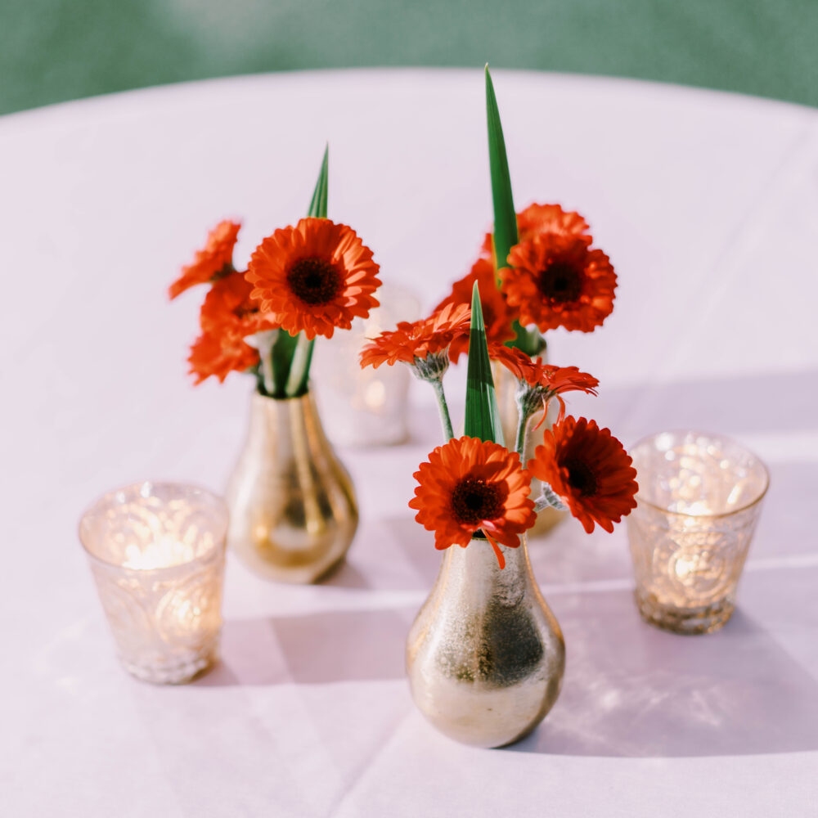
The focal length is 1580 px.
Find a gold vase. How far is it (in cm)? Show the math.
Pixel: (485, 649)
Endpoints: (485, 541), (485, 745)
Span in the image = 745 - 541 = 204 px
Physical span ≈ 9.7 cm
Depth = focal length * physical span / span in the image = 1580 * 9.7 / 204 = 75.1 cm
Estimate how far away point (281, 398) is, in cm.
84.0
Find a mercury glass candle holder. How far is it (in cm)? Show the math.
Pixel: (159, 576)
Endpoints: (146, 483), (174, 682)
Span in the image = sqrt((174 - 146)^2 + (682 - 483)^2) = 201 px
Physical span ≈ 10.4 cm
Depth = focal length * physical span / span in the image = 1580 * 10.4 / 201 = 81.8 cm
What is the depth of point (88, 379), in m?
1.044
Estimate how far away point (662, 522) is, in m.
0.816
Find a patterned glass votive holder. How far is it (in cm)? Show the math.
Pixel: (692, 528)
Endpoints: (680, 632), (702, 433)
Span in the image = sqrt((702 - 680)^2 + (632 - 433)^2) = 200 px
Physical span ≈ 10.7 cm
Depth = focal length * physical span / span in the image = 1580 * 10.7 / 200 = 84.5 cm
